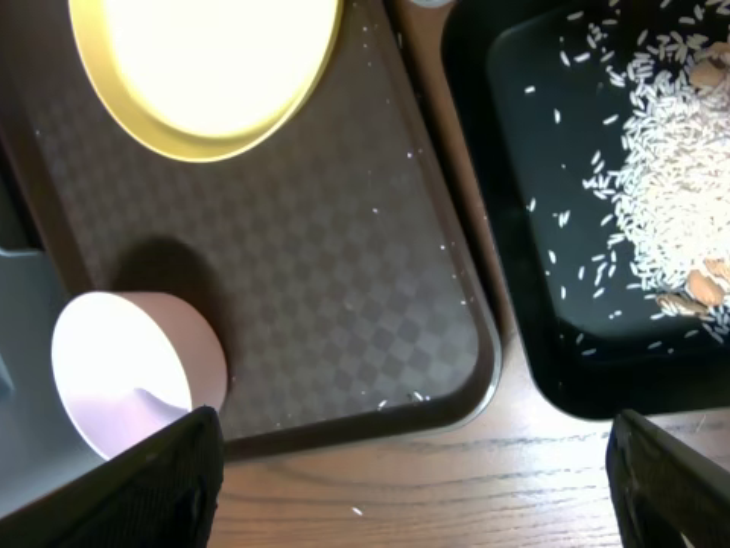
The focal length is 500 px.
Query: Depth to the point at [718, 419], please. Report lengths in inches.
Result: 8.5 inches
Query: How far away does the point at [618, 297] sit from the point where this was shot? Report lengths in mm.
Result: 222 millimetres
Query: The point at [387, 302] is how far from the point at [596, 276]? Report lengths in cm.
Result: 11.1 centimetres
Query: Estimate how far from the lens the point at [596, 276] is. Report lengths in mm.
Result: 225 millimetres
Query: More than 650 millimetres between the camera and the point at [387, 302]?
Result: no
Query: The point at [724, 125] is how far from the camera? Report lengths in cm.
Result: 19.0 centimetres
